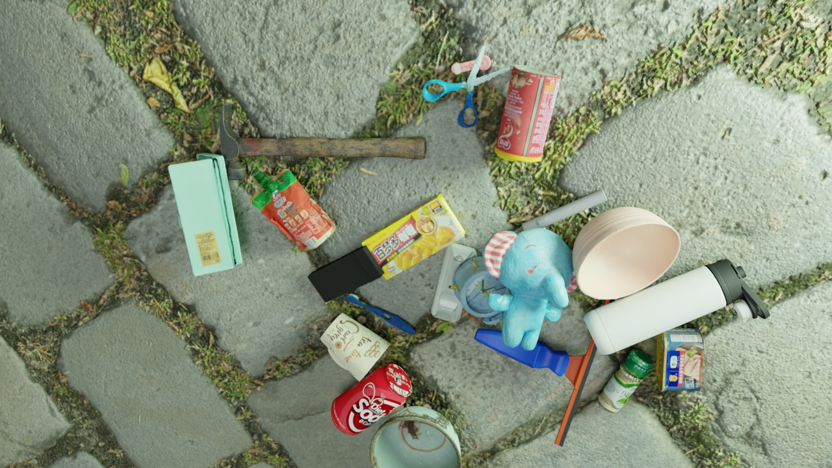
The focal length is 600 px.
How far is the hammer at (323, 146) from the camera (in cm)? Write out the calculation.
Opposite edges: (220, 141), (426, 141)
Real size across the view ≈ 31.9 cm
Size in the image = 426 - 220 = 206 px
Distance from the camera = focal length * real size / size in the image = 600 * 31.9 / 206 = 92.9 cm
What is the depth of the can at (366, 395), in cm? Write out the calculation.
Opposite edges: (334, 425), (407, 374)
Real size across the view ≈ 15.4 cm
Size in the image = sqrt((407 - 334)^2 + (425 - 374)^2) = 89 px
Distance from the camera = focal length * real size / size in the image = 600 * 15.4 / 89 = 103.8 cm
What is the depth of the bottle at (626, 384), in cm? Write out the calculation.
Opposite edges: (645, 353), (605, 409)
Real size across the view ≈ 11.0 cm
Size in the image = sqrt((645 - 605)^2 + (409 - 353)^2) = 69 px
Distance from the camera = focal length * real size / size in the image = 600 * 11.0 / 69 = 95.7 cm
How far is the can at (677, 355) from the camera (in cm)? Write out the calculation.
Opposite edges: (680, 328), (680, 390)
Real size across the view ≈ 9.5 cm
Size in the image = 390 - 328 = 62 px
Distance from the camera = focal length * real size / size in the image = 600 * 9.5 / 62 = 91.9 cm
